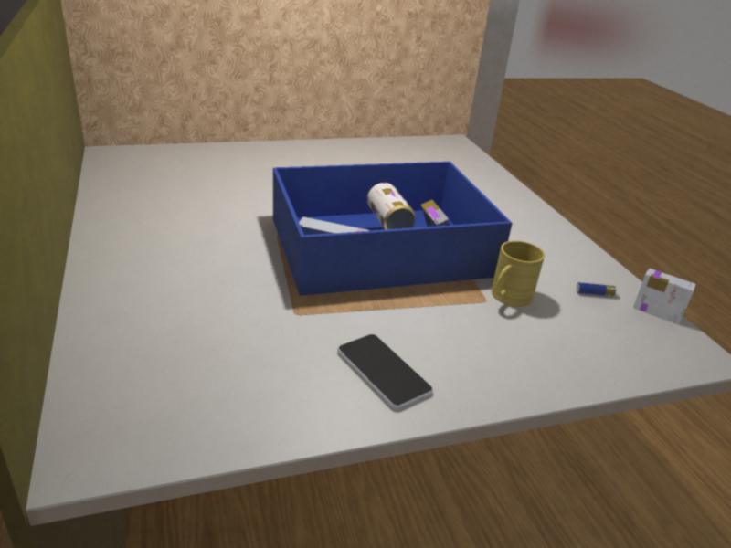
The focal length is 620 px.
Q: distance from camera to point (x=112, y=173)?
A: Approx. 148.7 cm
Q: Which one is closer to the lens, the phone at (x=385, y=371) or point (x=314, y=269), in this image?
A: The phone at (x=385, y=371)
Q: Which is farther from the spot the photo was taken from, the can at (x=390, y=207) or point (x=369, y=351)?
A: The can at (x=390, y=207)
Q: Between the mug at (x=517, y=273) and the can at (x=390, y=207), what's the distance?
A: Approx. 27.3 cm
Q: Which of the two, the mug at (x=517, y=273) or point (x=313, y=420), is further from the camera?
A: The mug at (x=517, y=273)
